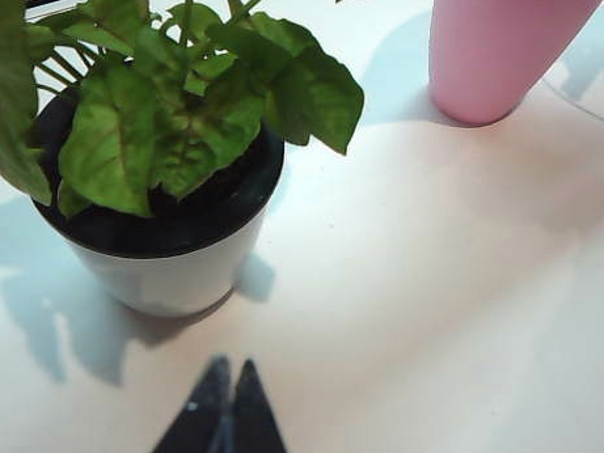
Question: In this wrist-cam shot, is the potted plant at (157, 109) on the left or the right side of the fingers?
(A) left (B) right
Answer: (A) left

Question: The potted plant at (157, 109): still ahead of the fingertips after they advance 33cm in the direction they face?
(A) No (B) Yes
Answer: (A) No

